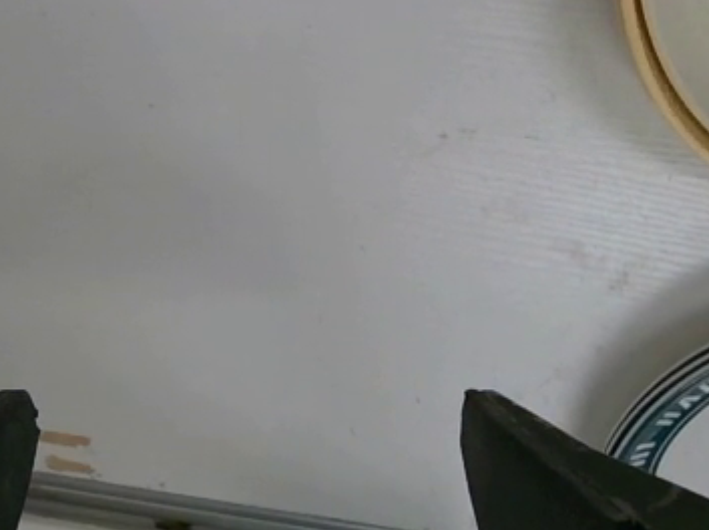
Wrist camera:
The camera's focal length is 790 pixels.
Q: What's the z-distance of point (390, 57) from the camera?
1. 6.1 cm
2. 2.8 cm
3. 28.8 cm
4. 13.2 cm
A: 3.
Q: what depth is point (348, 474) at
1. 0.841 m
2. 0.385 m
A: 2.
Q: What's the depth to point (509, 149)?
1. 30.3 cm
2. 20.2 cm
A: 1.
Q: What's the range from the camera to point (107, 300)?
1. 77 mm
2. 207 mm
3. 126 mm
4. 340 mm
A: 4.
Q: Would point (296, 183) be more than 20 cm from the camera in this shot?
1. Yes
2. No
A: 1.
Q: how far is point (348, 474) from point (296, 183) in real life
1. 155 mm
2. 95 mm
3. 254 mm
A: 1.
